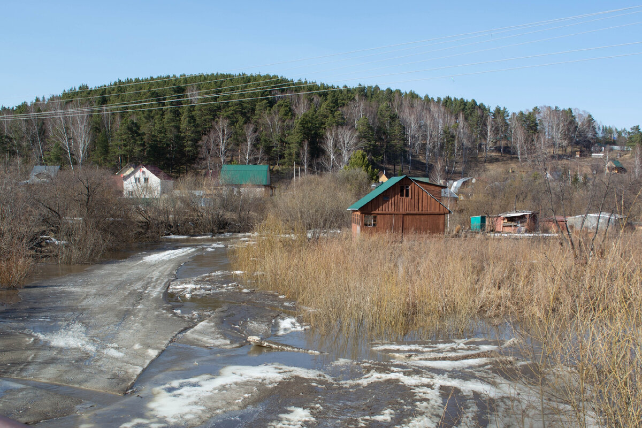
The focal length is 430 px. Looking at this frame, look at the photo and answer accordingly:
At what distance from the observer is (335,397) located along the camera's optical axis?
19.9ft

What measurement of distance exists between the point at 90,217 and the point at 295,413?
884 inches

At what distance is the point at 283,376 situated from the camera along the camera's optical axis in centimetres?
681

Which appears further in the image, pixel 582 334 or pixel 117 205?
pixel 117 205

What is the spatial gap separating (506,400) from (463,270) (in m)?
5.59

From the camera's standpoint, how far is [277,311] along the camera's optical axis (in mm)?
11742

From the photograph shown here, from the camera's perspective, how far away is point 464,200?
51.2 metres

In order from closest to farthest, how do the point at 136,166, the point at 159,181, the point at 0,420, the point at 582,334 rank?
the point at 0,420
the point at 582,334
the point at 159,181
the point at 136,166

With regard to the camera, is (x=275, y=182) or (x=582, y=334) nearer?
(x=582, y=334)

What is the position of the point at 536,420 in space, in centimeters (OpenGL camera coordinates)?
(273, -261, -542)

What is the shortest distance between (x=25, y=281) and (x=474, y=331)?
14.4m

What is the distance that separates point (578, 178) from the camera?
5412cm

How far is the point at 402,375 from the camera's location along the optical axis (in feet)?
22.6

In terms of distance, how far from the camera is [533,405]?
573 cm

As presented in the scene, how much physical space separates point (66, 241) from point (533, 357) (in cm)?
2143

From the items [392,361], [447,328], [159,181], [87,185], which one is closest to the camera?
[392,361]

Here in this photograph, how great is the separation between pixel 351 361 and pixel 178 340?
3.71 metres

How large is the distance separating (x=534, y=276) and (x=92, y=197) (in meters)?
23.3

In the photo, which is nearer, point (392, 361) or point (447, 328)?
point (392, 361)

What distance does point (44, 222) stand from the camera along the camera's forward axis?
22078 millimetres

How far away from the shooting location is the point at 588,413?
5137 mm

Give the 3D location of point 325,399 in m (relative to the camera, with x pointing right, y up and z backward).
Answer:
(0.06, -2.60, -6.00)

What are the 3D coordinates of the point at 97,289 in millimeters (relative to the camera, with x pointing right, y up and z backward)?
(-7301, -2451, -13945)
